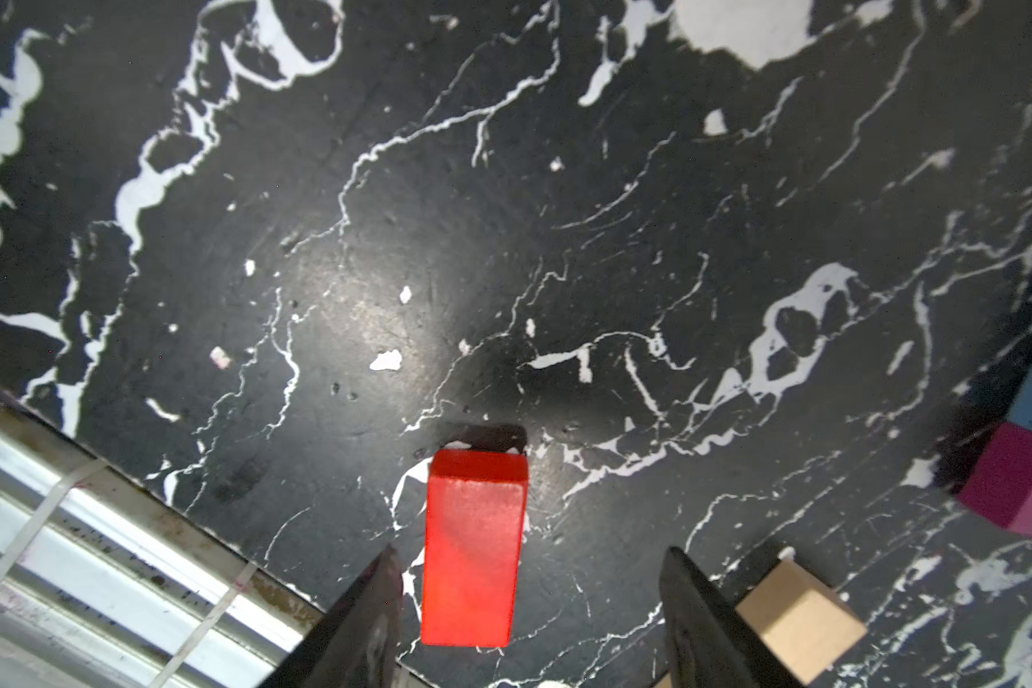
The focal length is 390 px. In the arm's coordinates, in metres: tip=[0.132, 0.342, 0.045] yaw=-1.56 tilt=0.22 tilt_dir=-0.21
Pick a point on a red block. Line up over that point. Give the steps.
Red block: at (476, 481)
Spot straight below the gripper: (533, 511)
Gap right in the image ≈ -0.017 m
Gap up in the image ≈ 0.010 m
Image right, in the arm's axes = (cos(yaw), sin(yaw)) = (cos(-1.56), sin(-1.56)) = (0.011, -1.000)
Image up, in the arm's axes = (-sin(yaw), cos(yaw)) = (1.000, 0.011)
Move = gap right · image right + gap up · image up = -0.017 · (0.011, -1.000) + 0.010 · (1.000, 0.011) = (0.010, 0.017) m
Goal = tip + move = (0.132, 0.342) + (0.010, 0.017) = (0.142, 0.359) m
Distance to move = √(0.010² + 0.017²) = 0.01972 m
Already lined up (within 0.02 m)? 0.01972 < 0.02, so yes
